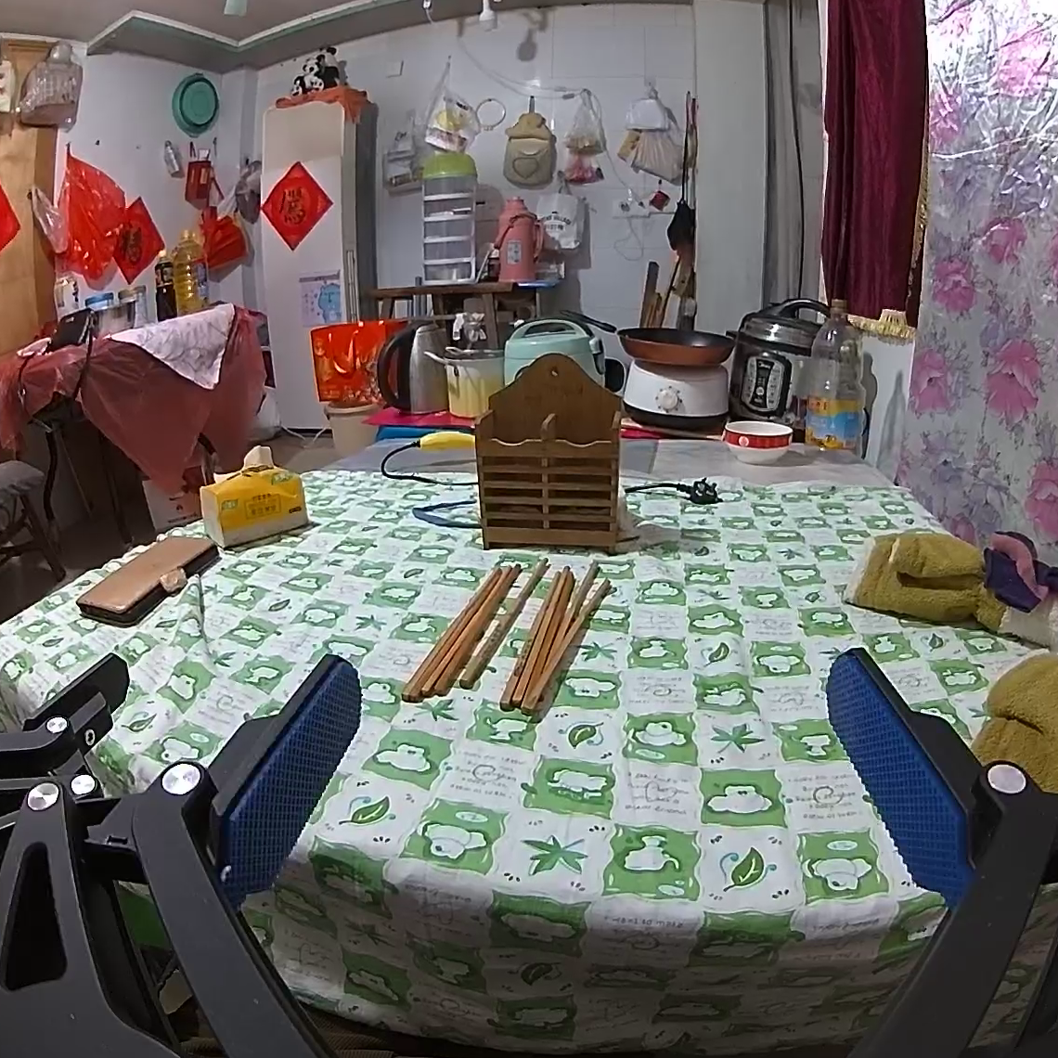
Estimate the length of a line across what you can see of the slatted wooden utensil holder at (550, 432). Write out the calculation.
True size ≈ 14.4 cm
Opposite edges: (476, 450), (619, 452)
Size in the image = √((619 - 476)² + (452 - 450)²) = 143 px
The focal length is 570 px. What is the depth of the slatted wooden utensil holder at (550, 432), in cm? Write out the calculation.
Distance from the camera = focal length × true size / size in the image = 570 × 14.4 / 143 = 57.4 cm
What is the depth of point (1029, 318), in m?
0.512
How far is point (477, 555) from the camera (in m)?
0.582
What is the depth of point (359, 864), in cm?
21.3
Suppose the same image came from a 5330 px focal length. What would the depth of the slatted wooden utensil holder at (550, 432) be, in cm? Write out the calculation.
Distance from the camera = focal length × true size / size in the image = 5330 × 14.4 / 143 = 536.7 cm
